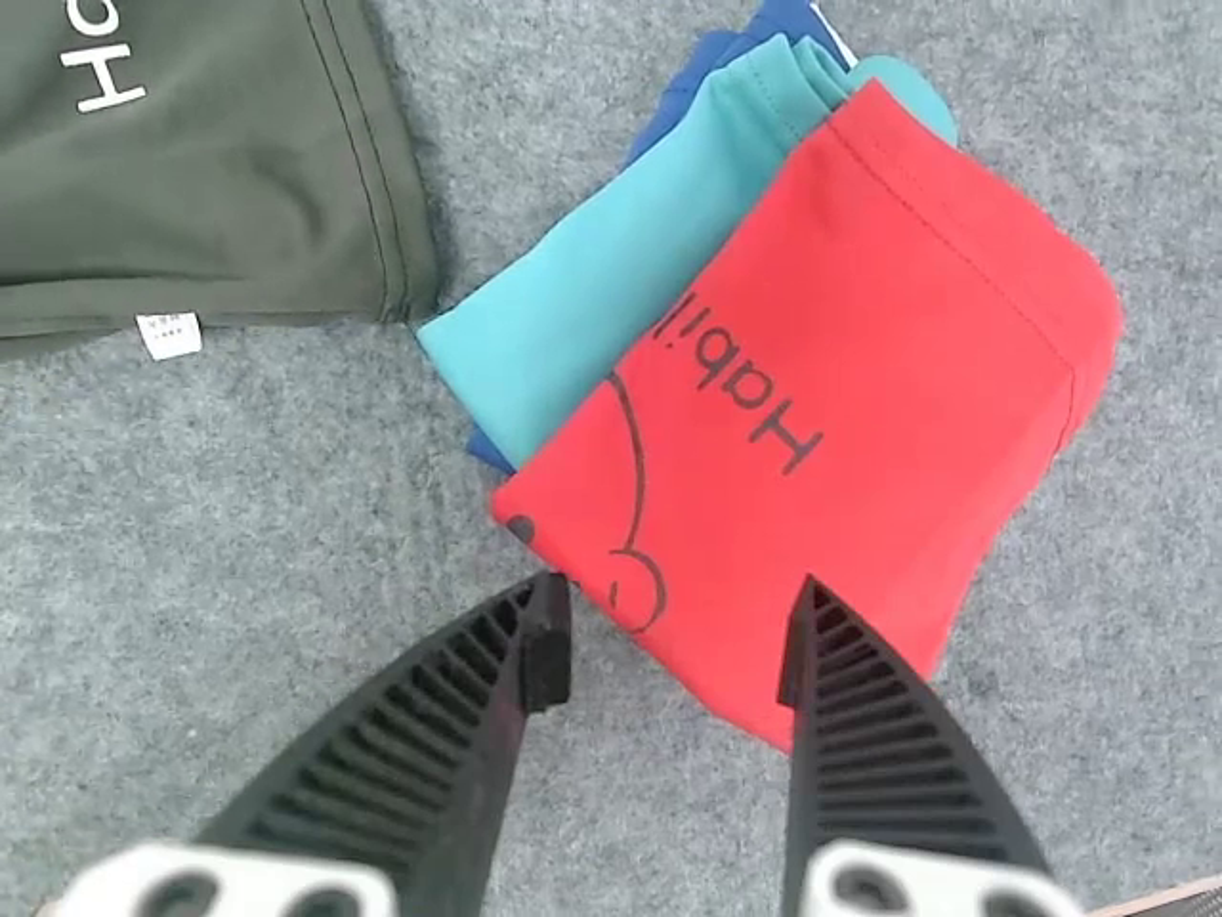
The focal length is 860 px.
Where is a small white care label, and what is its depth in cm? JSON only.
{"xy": [172, 335], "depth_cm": 26.7}
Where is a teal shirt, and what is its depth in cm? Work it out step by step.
Location: (527, 344)
Edges: (464, 404), (811, 40)
Size in the image = √((811 - 464)² + (404 - 40)²) = 503 px
Physical size ≈ 14.5 cm
Depth = focal length × physical size / size in the image = 860 × 14.5 / 503 = 24.8 cm
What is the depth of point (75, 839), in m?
0.26
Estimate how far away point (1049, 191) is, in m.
0.34
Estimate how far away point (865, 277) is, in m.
0.25
